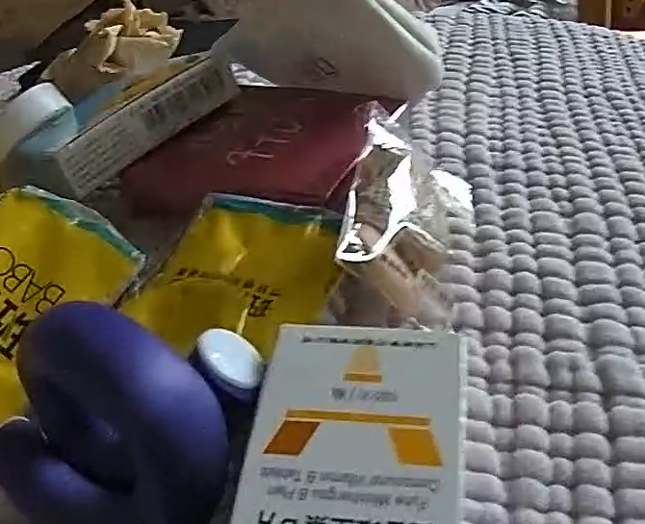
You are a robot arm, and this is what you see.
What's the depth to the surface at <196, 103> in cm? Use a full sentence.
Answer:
The surface at <196, 103> sits 22.5 cm from the camera.
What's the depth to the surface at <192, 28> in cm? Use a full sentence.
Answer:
The surface at <192, 28> sits 36.2 cm from the camera.
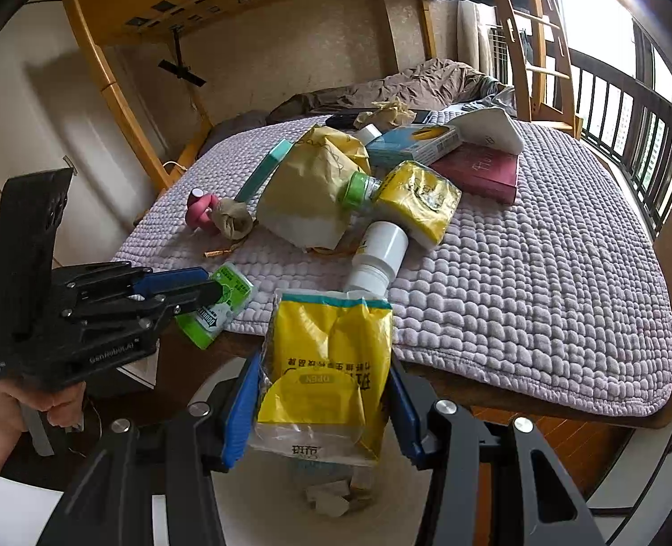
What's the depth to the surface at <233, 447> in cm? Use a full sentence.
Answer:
The surface at <233, 447> sits 6.3 cm from the camera.
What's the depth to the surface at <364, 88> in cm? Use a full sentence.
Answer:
The surface at <364, 88> sits 166.2 cm from the camera.
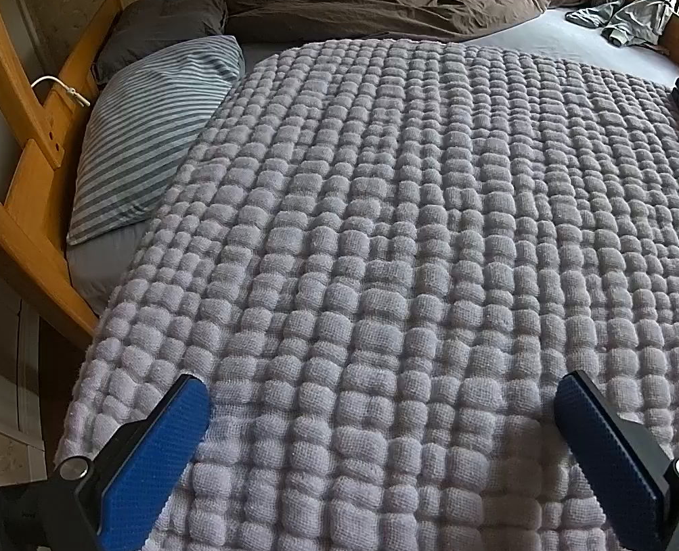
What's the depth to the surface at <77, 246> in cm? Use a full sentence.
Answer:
The surface at <77, 246> sits 65.1 cm from the camera.
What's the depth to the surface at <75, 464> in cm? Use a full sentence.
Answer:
The surface at <75, 464> sits 6.8 cm from the camera.
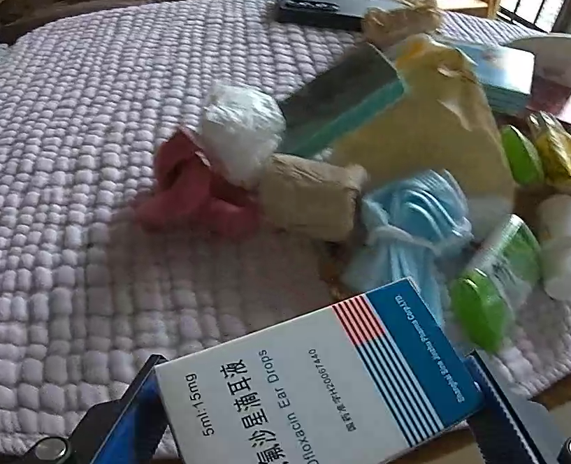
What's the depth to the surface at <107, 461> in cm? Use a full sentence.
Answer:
The surface at <107, 461> sits 7.0 cm from the camera.
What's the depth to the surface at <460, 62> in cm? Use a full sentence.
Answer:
The surface at <460, 62> sits 19.7 cm from the camera.
